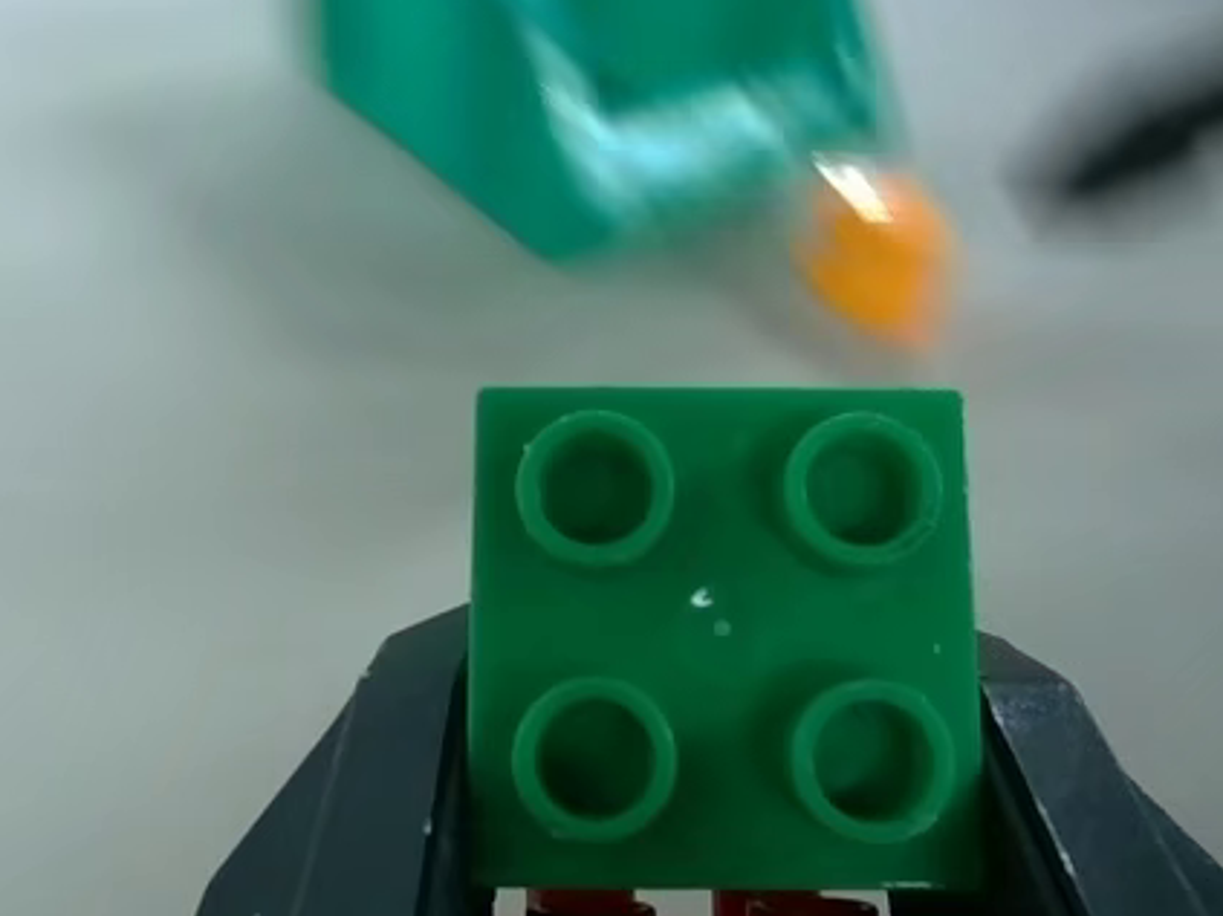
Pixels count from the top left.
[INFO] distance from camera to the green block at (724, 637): 7.3 cm
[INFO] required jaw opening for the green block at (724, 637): 3.2 cm
